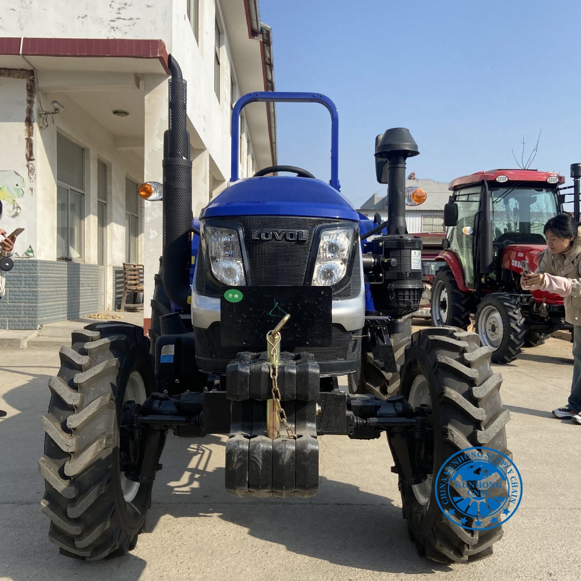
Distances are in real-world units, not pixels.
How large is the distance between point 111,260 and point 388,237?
34.6 feet

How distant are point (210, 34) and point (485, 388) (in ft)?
39.0

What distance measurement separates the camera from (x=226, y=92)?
1552cm

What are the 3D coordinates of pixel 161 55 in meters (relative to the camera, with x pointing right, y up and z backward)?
(-1.90, 3.48, -8.51)

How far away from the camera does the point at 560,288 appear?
4.20 metres

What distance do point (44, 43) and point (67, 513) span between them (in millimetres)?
7769

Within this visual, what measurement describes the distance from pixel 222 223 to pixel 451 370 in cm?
123

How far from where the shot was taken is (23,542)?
2693 mm

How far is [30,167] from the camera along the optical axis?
8633 mm

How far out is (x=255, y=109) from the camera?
1933 centimetres

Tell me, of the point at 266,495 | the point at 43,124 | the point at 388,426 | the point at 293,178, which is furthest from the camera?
the point at 43,124

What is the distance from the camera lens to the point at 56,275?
949 centimetres

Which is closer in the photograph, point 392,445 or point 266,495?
point 266,495

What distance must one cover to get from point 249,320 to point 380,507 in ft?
4.71

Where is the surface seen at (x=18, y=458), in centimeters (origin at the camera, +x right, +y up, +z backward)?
(-184, -113, -388)

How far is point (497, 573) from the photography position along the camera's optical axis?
2.52m

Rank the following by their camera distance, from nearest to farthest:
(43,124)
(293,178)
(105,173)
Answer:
(293,178), (43,124), (105,173)

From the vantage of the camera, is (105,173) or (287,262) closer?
(287,262)

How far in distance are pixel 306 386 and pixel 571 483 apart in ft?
8.01

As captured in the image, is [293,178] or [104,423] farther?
[293,178]

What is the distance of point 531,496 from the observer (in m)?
3.40

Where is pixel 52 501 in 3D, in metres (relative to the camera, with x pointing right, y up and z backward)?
(-0.97, -0.86, -2.35)

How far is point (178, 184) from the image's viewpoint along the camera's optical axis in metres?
3.42
